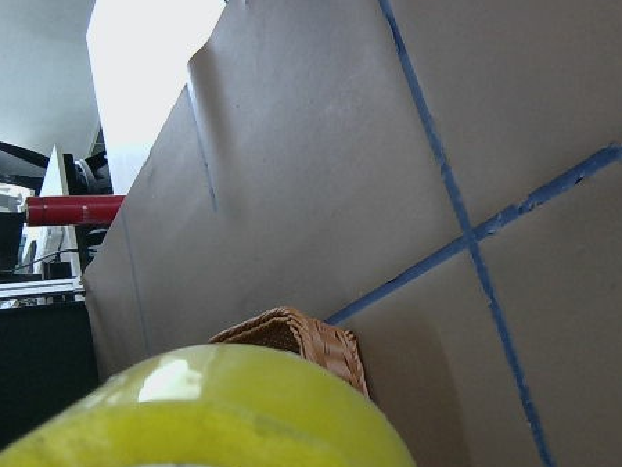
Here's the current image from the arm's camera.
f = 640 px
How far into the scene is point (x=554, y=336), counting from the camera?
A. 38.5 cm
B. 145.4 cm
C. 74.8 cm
A
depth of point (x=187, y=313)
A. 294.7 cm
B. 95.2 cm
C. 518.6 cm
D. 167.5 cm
B
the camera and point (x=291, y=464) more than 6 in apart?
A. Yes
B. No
B
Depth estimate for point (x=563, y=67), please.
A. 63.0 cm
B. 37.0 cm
B
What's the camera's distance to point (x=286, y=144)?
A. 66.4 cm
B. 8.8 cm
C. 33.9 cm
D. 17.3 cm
A
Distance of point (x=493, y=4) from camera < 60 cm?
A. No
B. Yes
B
